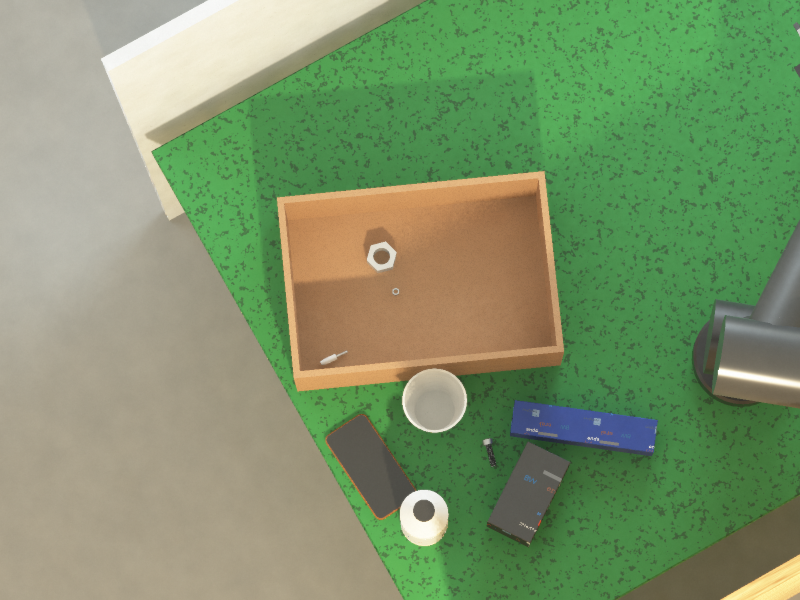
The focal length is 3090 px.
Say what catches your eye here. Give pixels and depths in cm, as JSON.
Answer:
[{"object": "box", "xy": [528, 494], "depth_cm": 434.4}, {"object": "phone", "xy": [370, 466], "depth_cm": 440.7}]

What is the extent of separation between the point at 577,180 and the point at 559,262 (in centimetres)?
12.4

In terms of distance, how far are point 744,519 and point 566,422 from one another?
29.0 cm

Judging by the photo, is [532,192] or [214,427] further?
[214,427]

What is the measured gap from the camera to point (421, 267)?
4464 millimetres

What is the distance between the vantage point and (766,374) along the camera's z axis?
3978mm

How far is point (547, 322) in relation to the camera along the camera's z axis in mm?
4447

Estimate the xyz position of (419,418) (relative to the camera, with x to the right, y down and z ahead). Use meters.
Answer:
(0.028, 0.170, 4.423)

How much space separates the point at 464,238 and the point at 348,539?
2.422ft

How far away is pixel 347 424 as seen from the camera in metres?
4.418

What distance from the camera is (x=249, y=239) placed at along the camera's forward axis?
176.26 inches

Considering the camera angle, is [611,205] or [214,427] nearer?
[611,205]

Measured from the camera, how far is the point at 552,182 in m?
4.488

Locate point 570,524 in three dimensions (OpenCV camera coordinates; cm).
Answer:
(24.3, 32.0, 439.8)

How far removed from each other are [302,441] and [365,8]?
2.732 ft

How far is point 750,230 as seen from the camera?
4.472 meters

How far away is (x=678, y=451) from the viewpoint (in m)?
4.415
